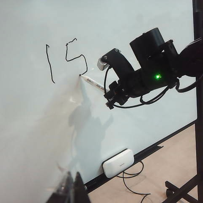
> Does the white eraser near (118, 162) have a width larger than 20 cm? Yes or no?
no
> how long is the white eraser near (118, 162) actually, not in the image
In centimeters, please.
~12.8 cm
> How far off is the marker pen near (94, 84) from whoever took this picture? In centimeters, please.
~60.1 cm
> dist the marker pen near (94, 84) to the white eraser near (118, 162)? In centimeters, please.
~30.0 cm
